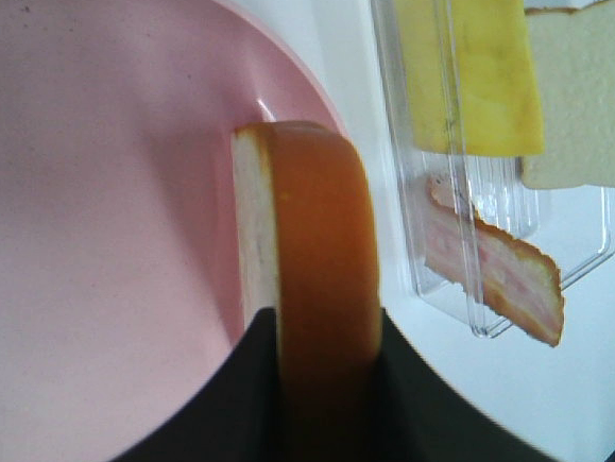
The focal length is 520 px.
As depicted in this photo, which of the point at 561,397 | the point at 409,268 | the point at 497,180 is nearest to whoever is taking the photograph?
the point at 409,268

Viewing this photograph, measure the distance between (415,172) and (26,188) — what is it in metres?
0.180

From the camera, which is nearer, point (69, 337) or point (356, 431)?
point (356, 431)

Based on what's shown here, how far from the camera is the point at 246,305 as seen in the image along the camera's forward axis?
199 millimetres

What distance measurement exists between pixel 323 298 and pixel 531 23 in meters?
0.276

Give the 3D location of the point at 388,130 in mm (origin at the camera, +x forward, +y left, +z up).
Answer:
(275, -43, 54)

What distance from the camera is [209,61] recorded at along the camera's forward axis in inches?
7.88

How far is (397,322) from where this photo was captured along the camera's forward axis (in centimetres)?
30.4

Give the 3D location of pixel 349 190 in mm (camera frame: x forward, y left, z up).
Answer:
(88, -7, 7)

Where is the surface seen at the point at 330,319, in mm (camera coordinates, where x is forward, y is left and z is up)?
(86, -4, -14)

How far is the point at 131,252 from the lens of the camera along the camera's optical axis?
0.205 metres

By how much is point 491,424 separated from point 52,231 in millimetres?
165

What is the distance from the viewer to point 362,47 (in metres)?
0.257

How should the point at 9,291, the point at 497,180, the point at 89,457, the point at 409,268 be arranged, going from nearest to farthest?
1. the point at 9,291
2. the point at 89,457
3. the point at 409,268
4. the point at 497,180

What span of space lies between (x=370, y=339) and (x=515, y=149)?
153 mm

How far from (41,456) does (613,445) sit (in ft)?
1.622

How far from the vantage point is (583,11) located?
27.3 centimetres

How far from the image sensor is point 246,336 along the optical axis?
10.3 centimetres

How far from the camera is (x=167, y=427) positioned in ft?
0.246

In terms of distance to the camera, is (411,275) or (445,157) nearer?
(445,157)

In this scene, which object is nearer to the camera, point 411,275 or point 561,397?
point 411,275

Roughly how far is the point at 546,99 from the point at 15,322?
0.940ft

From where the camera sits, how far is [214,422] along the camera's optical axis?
0.076 meters
